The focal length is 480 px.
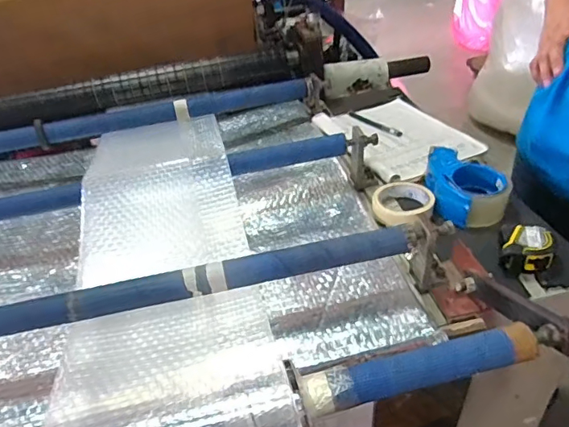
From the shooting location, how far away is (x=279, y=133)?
1.04 m

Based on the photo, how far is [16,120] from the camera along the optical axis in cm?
109.5

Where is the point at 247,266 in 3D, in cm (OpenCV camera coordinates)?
(-4.5, 6.4, 57.4)

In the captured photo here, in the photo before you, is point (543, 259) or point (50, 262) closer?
point (543, 259)

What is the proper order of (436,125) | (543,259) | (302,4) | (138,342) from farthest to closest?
(302,4) > (436,125) > (543,259) > (138,342)

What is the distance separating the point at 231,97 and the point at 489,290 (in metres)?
0.67

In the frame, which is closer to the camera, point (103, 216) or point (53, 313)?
point (53, 313)

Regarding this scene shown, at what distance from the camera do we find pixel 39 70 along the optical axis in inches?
54.14

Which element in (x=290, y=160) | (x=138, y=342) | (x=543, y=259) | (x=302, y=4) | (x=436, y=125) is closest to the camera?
(x=138, y=342)

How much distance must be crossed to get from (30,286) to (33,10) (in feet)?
2.87

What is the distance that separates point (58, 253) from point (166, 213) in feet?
0.78

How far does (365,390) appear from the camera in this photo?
426 mm

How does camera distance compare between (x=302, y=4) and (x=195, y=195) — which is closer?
(x=195, y=195)

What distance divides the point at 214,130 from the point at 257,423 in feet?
2.03

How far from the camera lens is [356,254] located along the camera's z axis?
58.2 cm

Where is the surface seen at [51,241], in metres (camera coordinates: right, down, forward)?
(-0.402, 0.049, 0.824)

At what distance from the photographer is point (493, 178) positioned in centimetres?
76.5

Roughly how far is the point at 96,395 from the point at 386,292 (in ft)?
1.22

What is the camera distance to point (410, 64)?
1222mm

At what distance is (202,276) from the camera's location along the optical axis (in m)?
0.56

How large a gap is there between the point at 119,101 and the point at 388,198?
2.062ft

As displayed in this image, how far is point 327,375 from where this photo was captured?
1.410 feet

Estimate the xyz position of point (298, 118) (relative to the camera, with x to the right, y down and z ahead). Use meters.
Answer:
(0.029, -0.197, 1.063)
